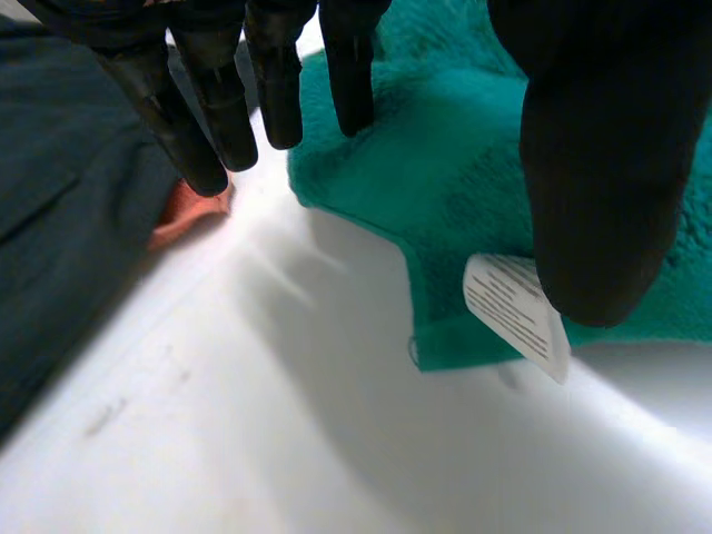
Question: Depth reading at the point at <427, 374>?
Answer: 6.8 inches

Question: Depth reading at the point at <561, 512>?
Answer: 5.2 inches

Question: Depth reading at the point at <436, 414>?
Answer: 6.4 inches

Question: Depth reading at the point at <463, 486>?
Answer: 5.8 inches

Question: Depth reading at the point at <239, 228>?
Answer: 9.9 inches

Question: Depth reading at the point at <292, 313>?
Answer: 8.3 inches

Question: Find the distance between the point at <282, 237> and the camera.
Answer: 9.4 inches

Question: Straight-line distance, the point at <436, 414> to the point at <239, 228>?
Answer: 6.0 inches

